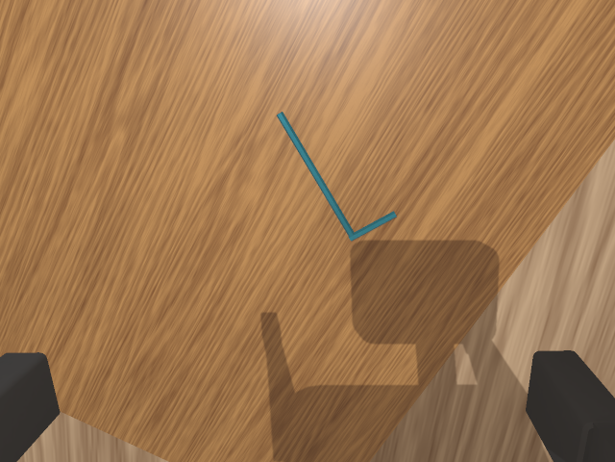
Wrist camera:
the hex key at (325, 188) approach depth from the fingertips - 0.15 m
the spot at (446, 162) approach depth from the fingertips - 0.15 m
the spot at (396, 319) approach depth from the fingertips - 0.15 m
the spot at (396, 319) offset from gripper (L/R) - right 0.03 m
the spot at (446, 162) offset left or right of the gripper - right 0.06 m
